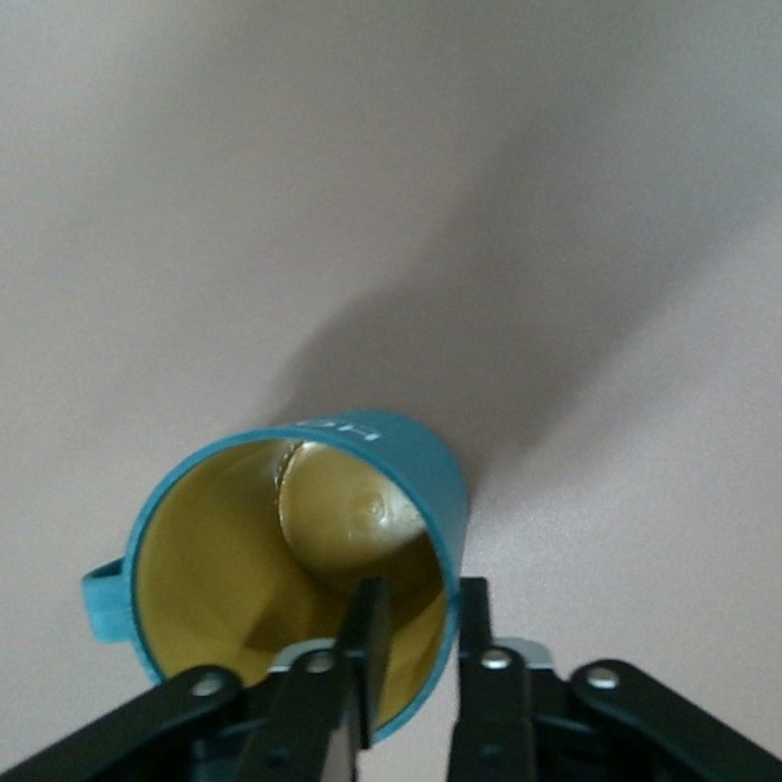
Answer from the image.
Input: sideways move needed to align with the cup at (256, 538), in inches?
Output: Roughly 2.4 in left for the cup at (256, 538).
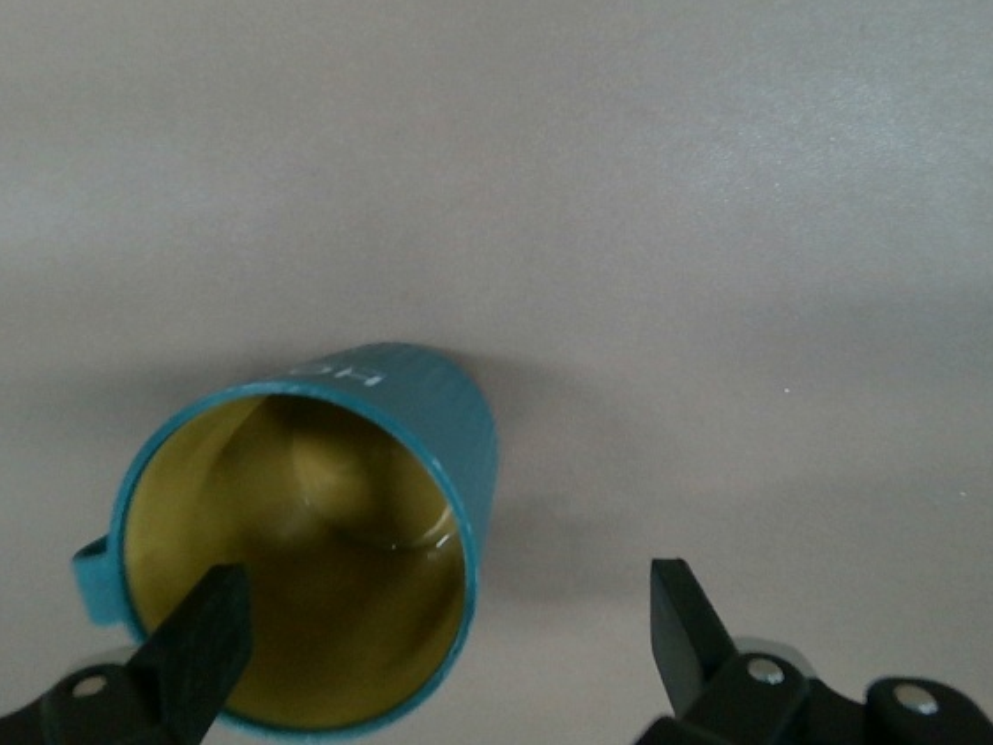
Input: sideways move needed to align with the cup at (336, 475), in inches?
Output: Roughly 1.7 in left for the cup at (336, 475).
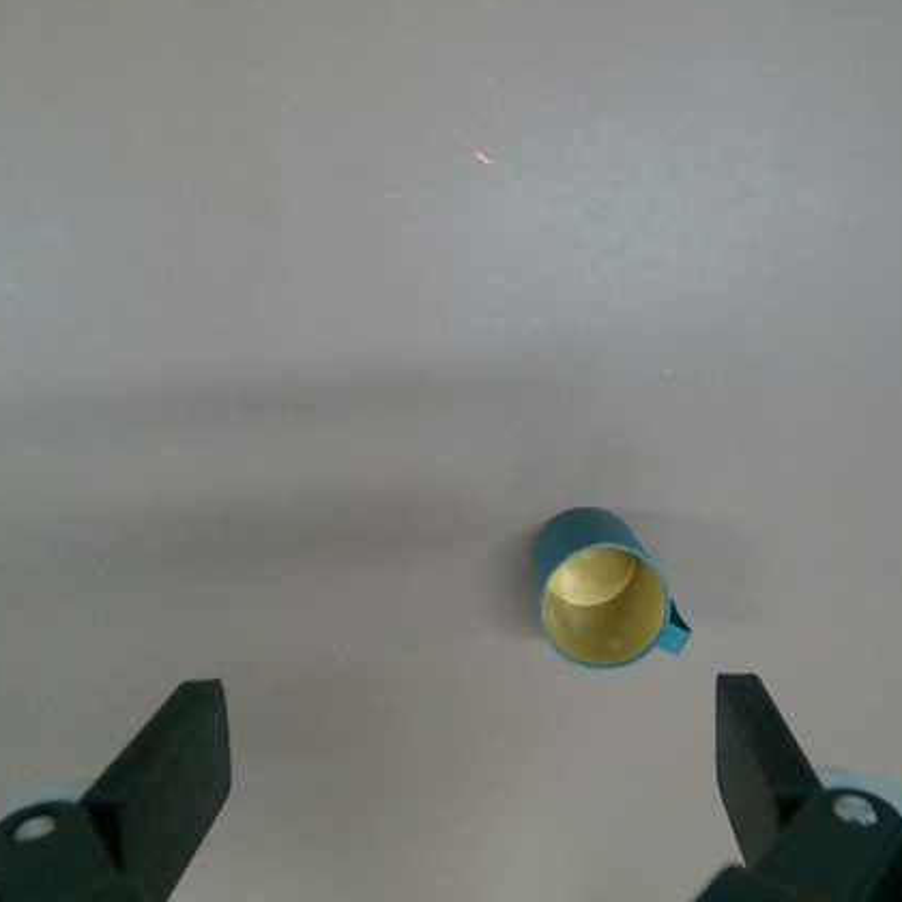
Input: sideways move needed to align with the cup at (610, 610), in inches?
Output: Roughly 2.9 in right for the cup at (610, 610).
